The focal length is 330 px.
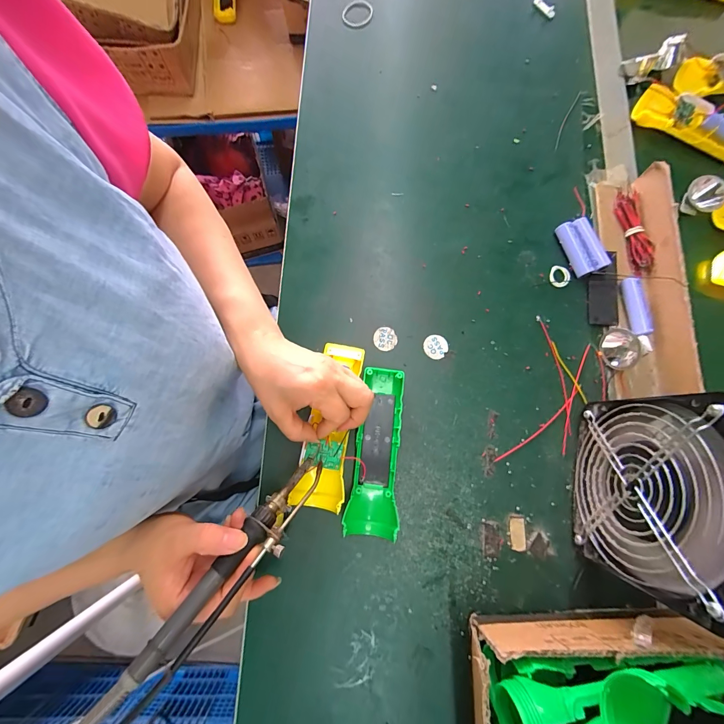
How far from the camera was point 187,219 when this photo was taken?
301 millimetres

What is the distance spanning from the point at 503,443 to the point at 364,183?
1.135 ft

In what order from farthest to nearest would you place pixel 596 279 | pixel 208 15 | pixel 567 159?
pixel 208 15
pixel 567 159
pixel 596 279

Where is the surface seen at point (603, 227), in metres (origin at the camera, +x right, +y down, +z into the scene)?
(0.300, -0.167, 0.410)

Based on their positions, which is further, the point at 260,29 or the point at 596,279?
the point at 260,29

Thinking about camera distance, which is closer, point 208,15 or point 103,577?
point 103,577

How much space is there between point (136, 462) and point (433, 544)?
10.72 inches

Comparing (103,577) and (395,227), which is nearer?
(103,577)

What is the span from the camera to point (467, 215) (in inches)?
15.90

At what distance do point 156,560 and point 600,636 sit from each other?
1.146 feet

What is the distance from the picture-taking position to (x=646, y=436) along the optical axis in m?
0.27

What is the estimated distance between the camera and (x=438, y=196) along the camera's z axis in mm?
407

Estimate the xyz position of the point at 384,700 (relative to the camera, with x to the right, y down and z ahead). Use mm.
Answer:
(20, 308, 300)

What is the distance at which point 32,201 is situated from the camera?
0.504 ft

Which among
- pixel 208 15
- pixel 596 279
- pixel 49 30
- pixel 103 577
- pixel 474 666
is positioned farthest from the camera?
pixel 208 15

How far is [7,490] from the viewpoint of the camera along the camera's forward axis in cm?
16.6

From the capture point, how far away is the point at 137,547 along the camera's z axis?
248mm

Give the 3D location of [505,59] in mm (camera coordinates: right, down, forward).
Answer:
(198, -417, 455)

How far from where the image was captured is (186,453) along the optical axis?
251 mm

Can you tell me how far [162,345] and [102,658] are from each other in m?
1.22

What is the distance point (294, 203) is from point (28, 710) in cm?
123.8

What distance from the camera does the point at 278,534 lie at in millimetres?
256

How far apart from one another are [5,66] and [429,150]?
0.39 meters
